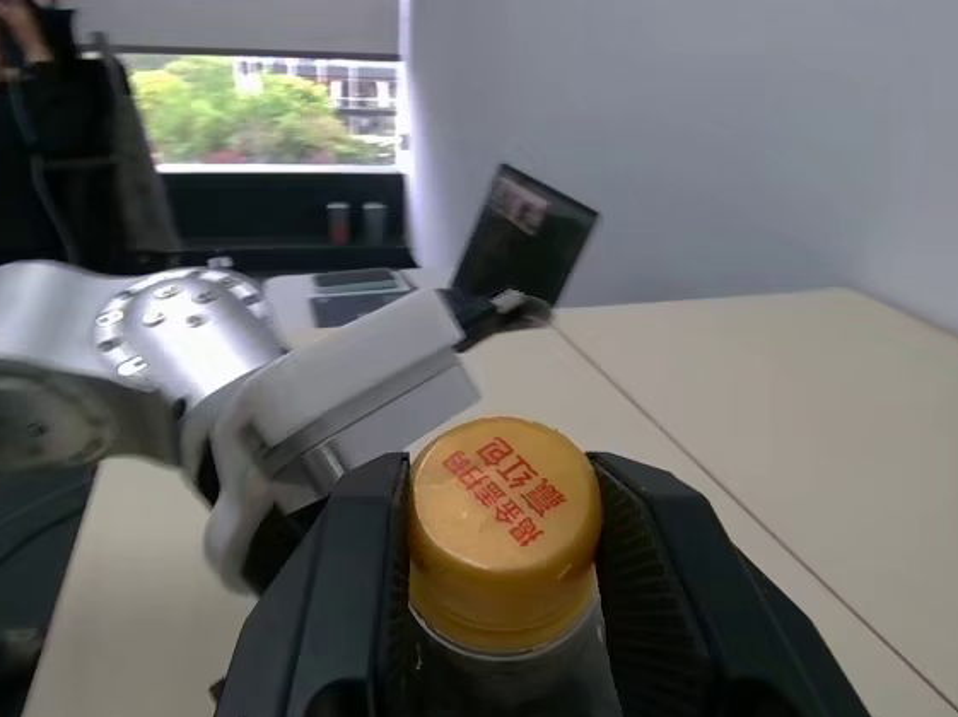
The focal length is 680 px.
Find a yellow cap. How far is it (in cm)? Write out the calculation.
Position in the image: (502, 487)
Opposite edges: (506, 417), (506, 651)
Size in pixels = 651 - 417 = 234 px
Actual size: about 3.2 cm
Distance = focal length * actual size / size in pixels = 680 * 3.2 / 234 = 9.3 cm
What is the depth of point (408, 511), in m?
0.088
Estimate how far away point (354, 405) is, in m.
0.133
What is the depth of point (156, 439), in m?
0.225
